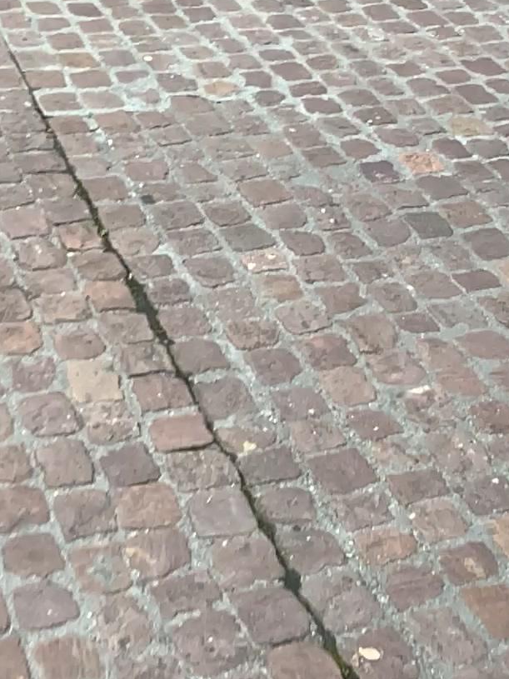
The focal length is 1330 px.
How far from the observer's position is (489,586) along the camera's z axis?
2.00 m

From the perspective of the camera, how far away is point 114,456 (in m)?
2.15

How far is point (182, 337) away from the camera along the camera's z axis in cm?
243

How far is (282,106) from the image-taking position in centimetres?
321

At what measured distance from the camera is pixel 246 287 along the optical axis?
8.47 feet

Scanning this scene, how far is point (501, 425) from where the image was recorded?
7.57ft

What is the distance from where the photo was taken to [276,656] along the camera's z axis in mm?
1857

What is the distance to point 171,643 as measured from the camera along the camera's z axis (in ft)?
6.09

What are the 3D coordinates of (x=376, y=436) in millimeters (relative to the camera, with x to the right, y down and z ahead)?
(206, 164, 2255)

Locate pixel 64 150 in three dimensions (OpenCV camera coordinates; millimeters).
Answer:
(-424, -422, 2938)

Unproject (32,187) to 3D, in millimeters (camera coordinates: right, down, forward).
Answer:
(-468, -322, 2791)

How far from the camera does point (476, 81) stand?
11.1ft
